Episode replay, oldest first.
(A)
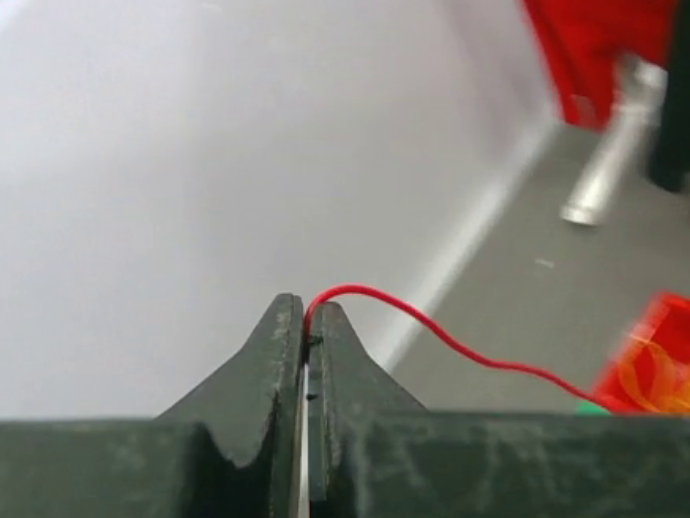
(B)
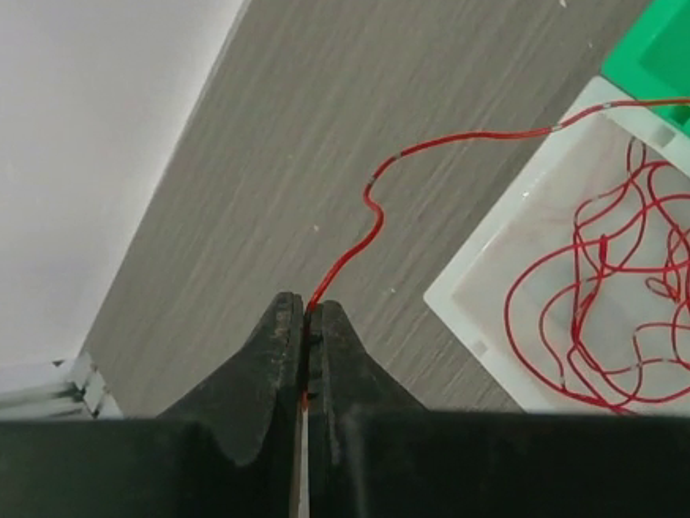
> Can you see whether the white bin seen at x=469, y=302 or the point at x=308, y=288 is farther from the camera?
The point at x=308, y=288.
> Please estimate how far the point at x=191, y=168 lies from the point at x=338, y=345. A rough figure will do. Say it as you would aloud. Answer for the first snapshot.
Fifty-nine centimetres.
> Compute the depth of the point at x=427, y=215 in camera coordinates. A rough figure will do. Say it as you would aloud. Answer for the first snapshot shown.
Eighty-eight centimetres.
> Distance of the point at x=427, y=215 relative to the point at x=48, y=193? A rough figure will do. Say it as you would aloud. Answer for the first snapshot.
Forty-six centimetres.
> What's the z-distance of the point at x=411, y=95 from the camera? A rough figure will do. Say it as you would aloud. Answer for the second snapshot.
Forty-one centimetres.
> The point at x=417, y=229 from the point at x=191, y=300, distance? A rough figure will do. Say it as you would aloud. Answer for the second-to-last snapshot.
Thirty-one centimetres.
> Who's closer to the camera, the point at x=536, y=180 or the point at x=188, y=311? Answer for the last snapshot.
The point at x=536, y=180.
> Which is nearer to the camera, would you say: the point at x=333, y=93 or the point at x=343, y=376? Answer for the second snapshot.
The point at x=343, y=376.
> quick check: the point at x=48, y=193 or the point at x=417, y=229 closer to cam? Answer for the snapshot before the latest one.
The point at x=48, y=193.
